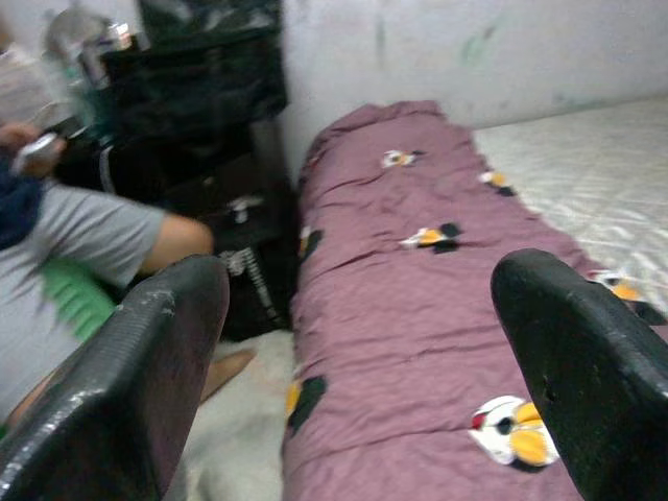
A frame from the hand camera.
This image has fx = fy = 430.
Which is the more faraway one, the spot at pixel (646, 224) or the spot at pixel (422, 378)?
the spot at pixel (646, 224)
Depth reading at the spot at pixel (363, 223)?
96.5 centimetres
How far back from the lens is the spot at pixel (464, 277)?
73.1 centimetres
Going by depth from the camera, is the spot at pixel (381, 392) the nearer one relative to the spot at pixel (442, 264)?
yep
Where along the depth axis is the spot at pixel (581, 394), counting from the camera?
7.0 centimetres
